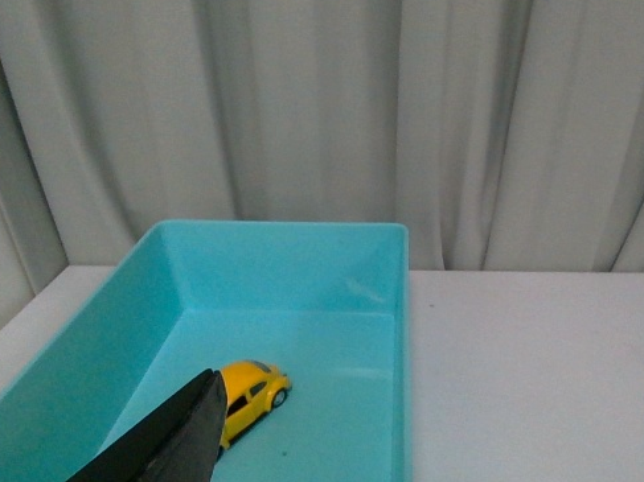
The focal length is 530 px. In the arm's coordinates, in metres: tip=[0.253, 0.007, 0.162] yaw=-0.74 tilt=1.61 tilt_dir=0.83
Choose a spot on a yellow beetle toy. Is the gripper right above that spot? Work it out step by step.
Yellow beetle toy: at (247, 395)
Spot straight below the gripper: below the picture
Error right in the picture ~ -0.100 m
Error up in the picture ~ 0.209 m
Picture right, in the arm's axes = (cos(yaw), sin(yaw)) = (cos(-0.74), sin(-0.74)) = (0.738, -0.674)
Picture up, in the arm's axes = (-sin(yaw), cos(yaw)) = (0.674, 0.738)
Move = error right * picture right + error up * picture up = -0.100 * (0.738, -0.674) + 0.209 * (0.674, 0.738) = (0.067, 0.222) m
Target = tip + move = (0.253, 0.007) + (0.067, 0.222) = (0.320, 0.229) m
Distance to move = sqrt(0.067**2 + 0.222**2) = 0.232 m
Lined up (within 0.02 m)? 0.232 >= 0.02, so no
